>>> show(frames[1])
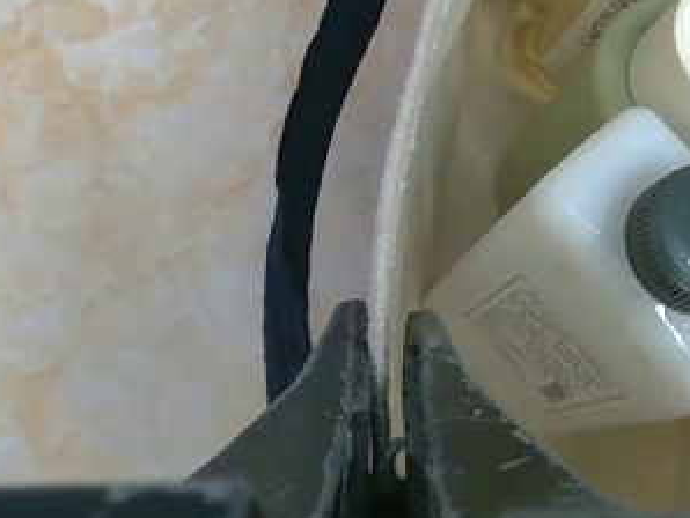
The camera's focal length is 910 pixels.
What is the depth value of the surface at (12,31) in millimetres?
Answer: 388
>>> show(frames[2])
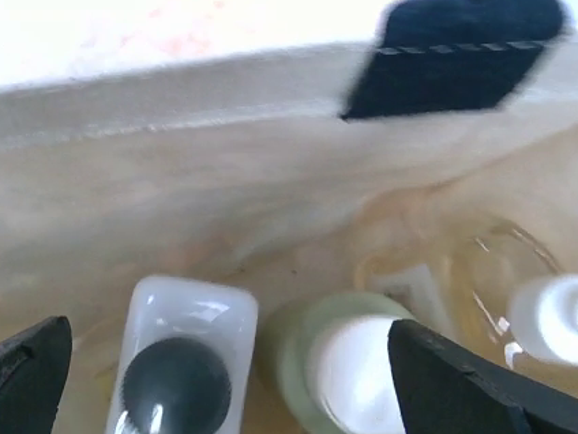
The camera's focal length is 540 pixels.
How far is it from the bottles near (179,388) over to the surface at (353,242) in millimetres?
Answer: 227
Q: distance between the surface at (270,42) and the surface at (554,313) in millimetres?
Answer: 273
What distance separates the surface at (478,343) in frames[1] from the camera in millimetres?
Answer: 283
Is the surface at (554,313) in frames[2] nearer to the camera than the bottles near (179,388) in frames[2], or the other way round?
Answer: bottles near (179,388) in frames[2]
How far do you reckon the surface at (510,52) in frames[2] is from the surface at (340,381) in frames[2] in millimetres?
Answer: 124
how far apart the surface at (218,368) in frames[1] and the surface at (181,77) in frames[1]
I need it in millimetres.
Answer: 127
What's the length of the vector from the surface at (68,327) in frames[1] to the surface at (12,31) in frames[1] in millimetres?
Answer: 131
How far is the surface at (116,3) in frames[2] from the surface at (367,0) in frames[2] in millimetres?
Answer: 179
